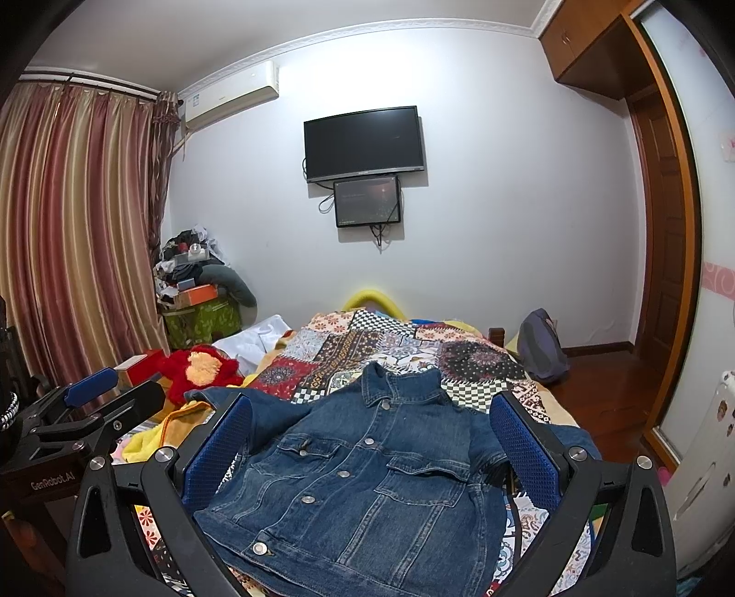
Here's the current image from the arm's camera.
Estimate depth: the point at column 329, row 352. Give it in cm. 91.7
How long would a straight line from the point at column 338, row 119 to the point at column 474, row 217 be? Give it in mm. 1080
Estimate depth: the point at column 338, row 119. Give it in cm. 151.1
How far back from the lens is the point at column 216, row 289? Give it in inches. 69.0
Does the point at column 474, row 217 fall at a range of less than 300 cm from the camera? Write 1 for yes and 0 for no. 1
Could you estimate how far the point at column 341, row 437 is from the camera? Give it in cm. 50.1
